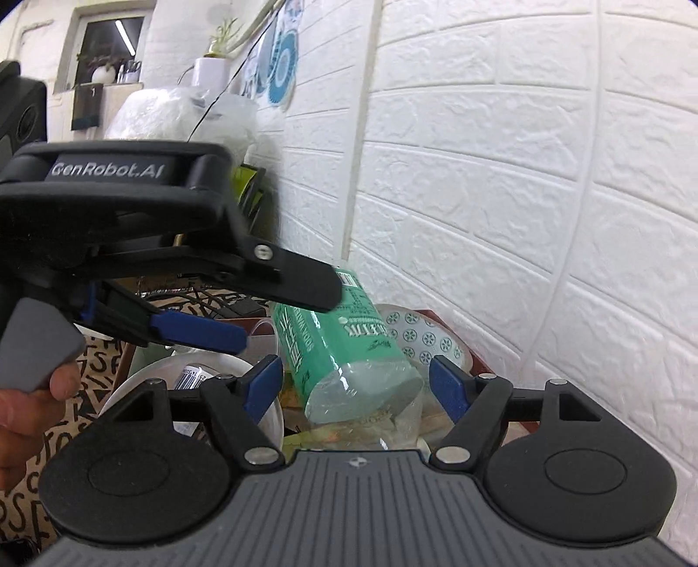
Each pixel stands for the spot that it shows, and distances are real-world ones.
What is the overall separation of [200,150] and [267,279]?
5.0cm

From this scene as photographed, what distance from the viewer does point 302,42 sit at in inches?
23.51

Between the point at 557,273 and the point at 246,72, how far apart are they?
131.6cm

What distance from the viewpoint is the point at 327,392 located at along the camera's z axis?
0.462 feet

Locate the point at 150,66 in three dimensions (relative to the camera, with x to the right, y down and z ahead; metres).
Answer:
(-1.093, -1.136, 1.173)

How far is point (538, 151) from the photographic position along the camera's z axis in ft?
0.728

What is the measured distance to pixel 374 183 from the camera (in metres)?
0.425

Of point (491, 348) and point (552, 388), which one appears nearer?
point (552, 388)

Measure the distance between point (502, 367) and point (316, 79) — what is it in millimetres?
593

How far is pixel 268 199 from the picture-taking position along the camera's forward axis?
0.796 meters

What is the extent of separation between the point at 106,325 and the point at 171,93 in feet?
2.292

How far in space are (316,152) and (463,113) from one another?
13.74 inches

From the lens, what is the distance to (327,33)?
19.55 inches

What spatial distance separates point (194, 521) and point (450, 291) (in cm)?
31.7

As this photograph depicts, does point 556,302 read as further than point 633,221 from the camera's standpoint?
Yes

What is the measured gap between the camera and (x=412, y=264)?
1.233 feet

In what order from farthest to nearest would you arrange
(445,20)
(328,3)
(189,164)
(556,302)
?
(328,3), (445,20), (556,302), (189,164)

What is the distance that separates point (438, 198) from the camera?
32.8 centimetres

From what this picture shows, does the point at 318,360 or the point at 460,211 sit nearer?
the point at 318,360

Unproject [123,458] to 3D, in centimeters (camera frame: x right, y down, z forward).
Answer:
(-4.7, 3.5, 4.5)

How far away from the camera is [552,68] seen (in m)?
0.188

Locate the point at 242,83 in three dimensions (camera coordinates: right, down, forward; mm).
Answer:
(-481, -825, 1112)

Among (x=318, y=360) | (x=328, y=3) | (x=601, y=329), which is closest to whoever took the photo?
(x=318, y=360)
